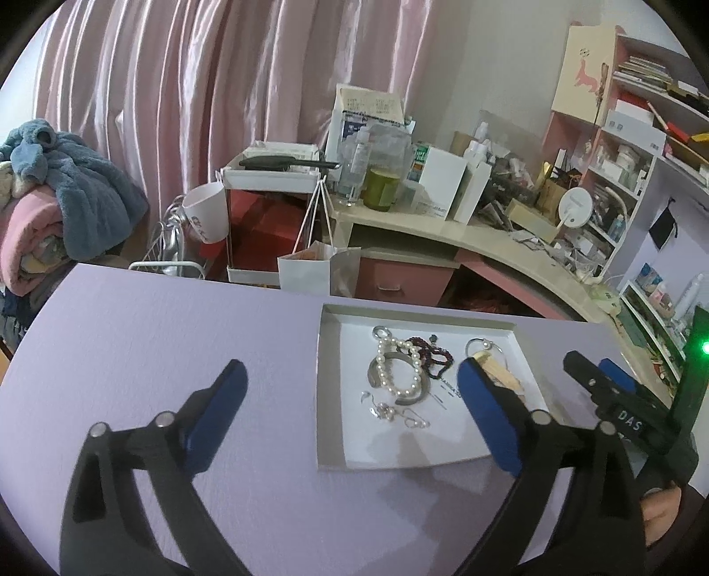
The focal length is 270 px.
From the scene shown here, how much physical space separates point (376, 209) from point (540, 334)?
18.69 inches

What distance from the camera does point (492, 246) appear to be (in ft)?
2.289

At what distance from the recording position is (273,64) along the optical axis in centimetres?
58.2

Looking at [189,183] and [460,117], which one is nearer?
[189,183]

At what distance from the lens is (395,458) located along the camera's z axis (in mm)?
218

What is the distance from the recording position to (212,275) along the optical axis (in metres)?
0.646

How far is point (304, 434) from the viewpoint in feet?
0.724

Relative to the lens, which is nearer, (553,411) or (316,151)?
(553,411)

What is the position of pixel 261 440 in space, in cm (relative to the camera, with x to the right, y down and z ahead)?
(-8.2, 13.4, 20.6)

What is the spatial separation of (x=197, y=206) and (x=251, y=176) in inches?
4.99

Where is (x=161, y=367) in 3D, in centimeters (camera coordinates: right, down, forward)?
(-20.5, 8.2, 22.9)

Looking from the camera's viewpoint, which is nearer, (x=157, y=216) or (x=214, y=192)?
(x=214, y=192)

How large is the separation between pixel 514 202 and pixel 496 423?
3.226 feet

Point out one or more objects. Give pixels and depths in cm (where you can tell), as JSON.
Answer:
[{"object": "white paper bag", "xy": [310, 270], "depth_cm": 58.3}, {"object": "cluttered cream-and-pink desk", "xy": [443, 235], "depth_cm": 66.6}, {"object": "pearl bracelet", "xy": [401, 368]}, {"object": "lilac table", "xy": [177, 337], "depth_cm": 26.3}, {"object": "shallow grey tray", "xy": [325, 399], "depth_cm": 25.1}, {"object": "dark red bead string", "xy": [432, 352]}]

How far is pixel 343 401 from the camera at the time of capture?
256 mm

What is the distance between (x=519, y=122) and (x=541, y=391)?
110.3 centimetres

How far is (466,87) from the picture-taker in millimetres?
747

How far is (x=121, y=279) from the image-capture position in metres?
0.300
